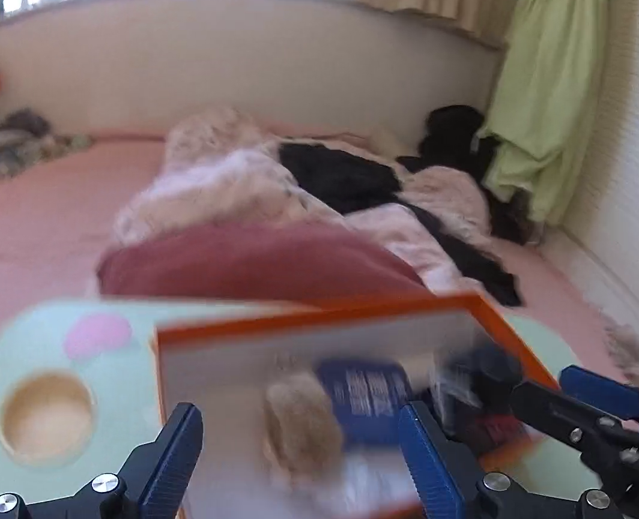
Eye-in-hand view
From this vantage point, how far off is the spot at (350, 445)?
Around 19.6 cm.
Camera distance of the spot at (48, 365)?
21.3 cm, roughly.
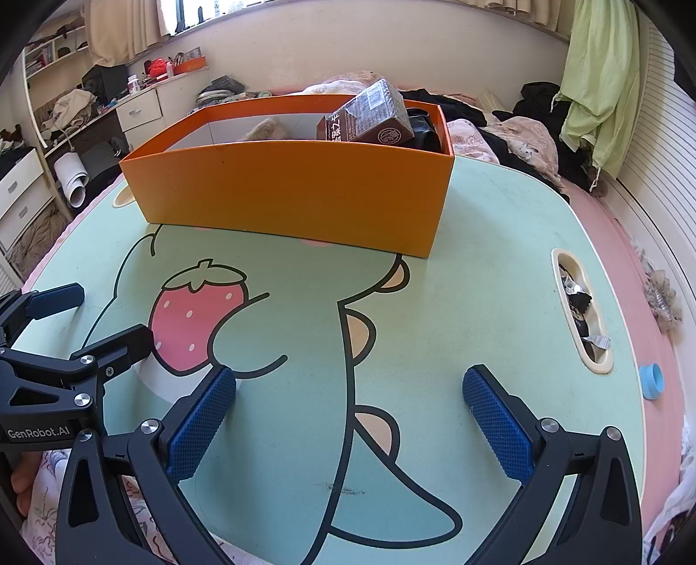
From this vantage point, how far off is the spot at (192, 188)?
Around 16.0 cm.
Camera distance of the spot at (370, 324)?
13.6 cm, roughly.
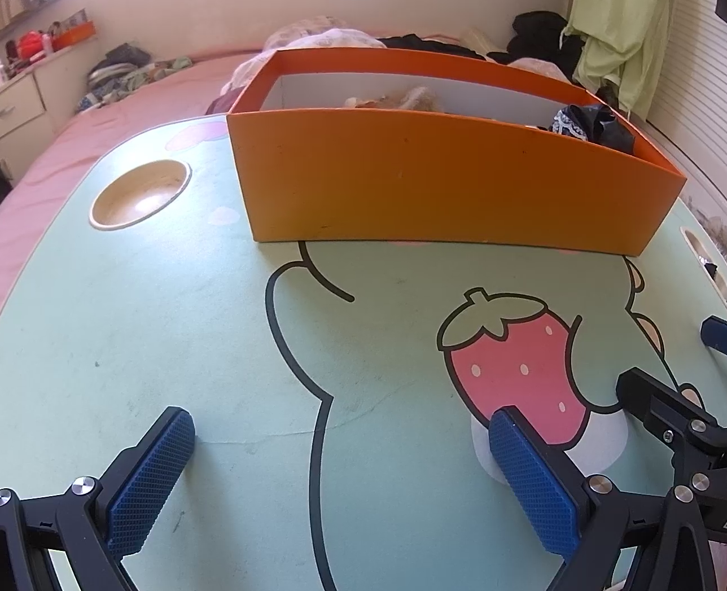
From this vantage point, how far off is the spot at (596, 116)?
Around 15.9 cm.
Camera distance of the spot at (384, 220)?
15.6 cm, roughly.
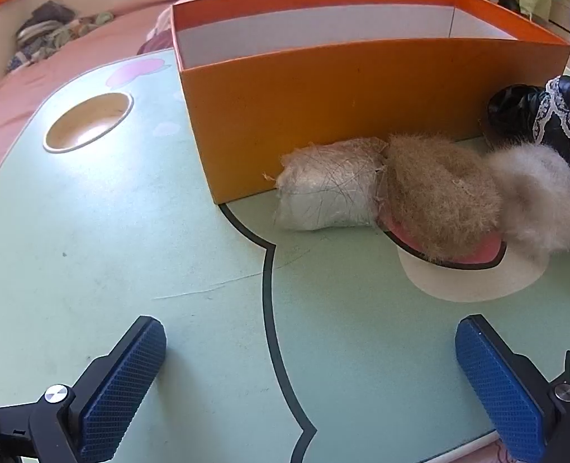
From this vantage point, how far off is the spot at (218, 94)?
Around 11.3 cm.
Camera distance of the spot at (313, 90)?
12.4 cm, roughly.
